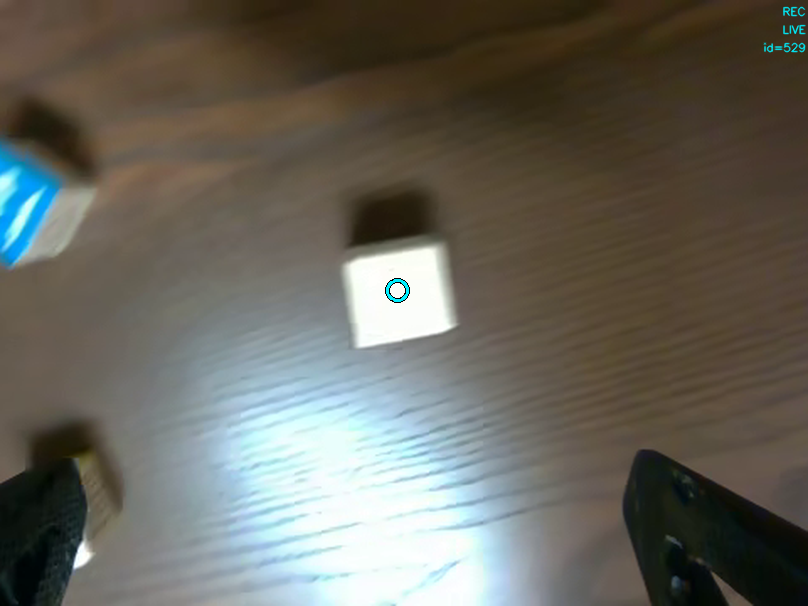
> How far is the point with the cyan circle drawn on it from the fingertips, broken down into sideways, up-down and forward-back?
0.7 in right, then 0.0 in up, then 3.6 in forward
